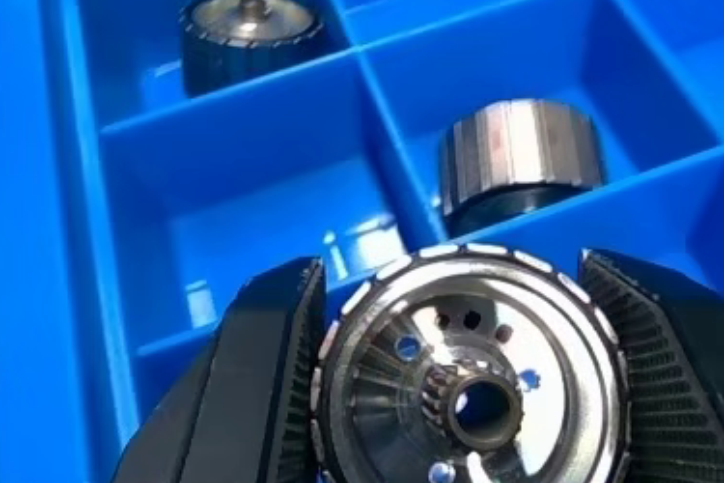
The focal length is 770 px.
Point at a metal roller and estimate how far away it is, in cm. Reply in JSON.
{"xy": [516, 157], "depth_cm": 15.4}
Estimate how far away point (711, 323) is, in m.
0.076
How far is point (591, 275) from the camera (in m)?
0.097
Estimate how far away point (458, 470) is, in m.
0.081
